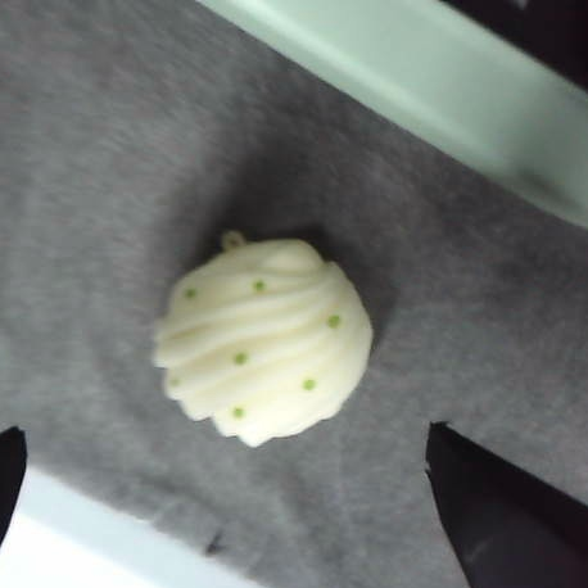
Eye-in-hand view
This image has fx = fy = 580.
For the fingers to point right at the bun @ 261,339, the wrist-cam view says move up.
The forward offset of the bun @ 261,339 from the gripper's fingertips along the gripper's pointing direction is 2.7 centimetres.
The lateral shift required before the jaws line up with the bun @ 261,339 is 0.8 centimetres to the right.
